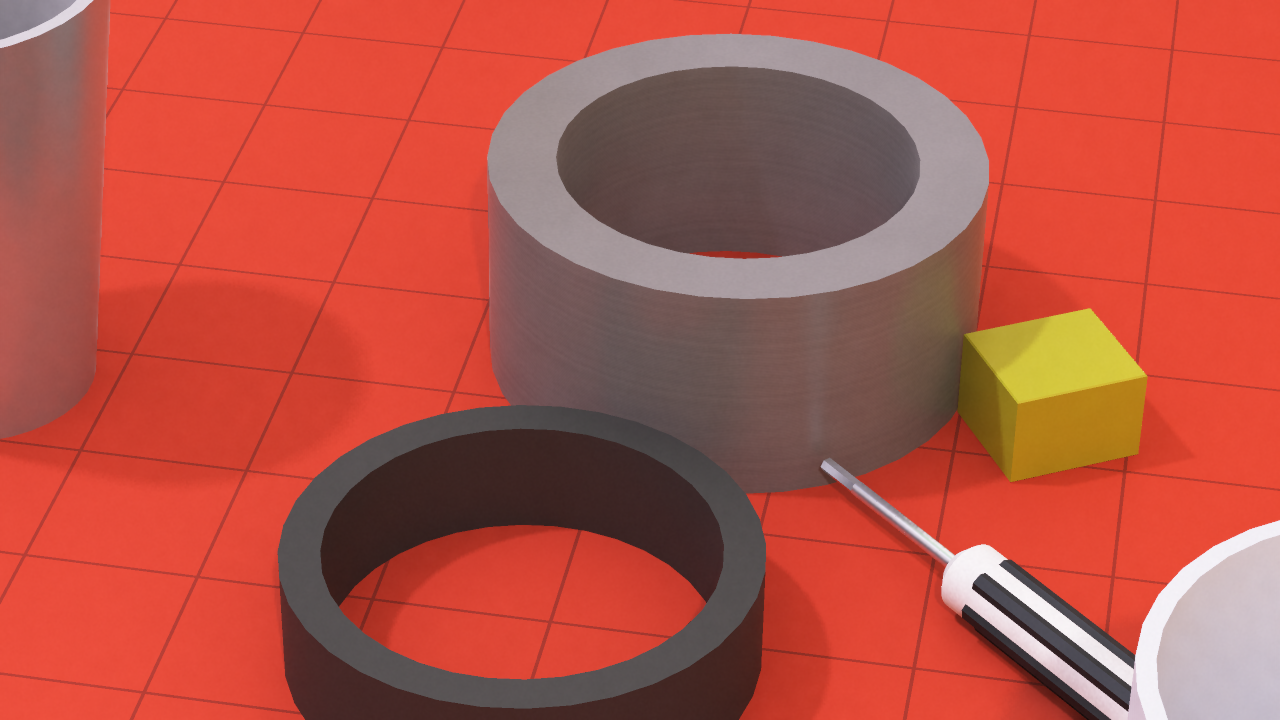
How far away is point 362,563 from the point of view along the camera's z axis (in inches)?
26.52

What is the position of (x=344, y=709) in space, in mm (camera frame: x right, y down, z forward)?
(-54, 64, 625)

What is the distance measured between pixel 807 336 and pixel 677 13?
0.20 metres

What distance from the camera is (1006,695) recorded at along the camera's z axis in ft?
2.13

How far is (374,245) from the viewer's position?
0.77 m

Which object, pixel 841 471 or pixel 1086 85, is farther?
pixel 1086 85

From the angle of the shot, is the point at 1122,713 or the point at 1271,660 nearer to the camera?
the point at 1271,660

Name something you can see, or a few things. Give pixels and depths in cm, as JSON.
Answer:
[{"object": "block", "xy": [1051, 394], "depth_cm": 69.5}]

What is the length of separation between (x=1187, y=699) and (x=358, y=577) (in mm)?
207

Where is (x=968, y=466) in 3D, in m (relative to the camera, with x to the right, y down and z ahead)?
(0.068, 0.022, 0.709)

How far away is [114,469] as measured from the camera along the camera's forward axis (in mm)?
704

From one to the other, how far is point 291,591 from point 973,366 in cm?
15.9

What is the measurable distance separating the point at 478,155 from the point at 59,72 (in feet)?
0.53

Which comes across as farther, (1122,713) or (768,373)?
(768,373)

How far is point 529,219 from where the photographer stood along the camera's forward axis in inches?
27.36

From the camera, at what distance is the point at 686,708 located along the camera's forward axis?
2.046 ft

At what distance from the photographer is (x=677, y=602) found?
2.202ft

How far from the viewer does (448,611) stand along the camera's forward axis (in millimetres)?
668
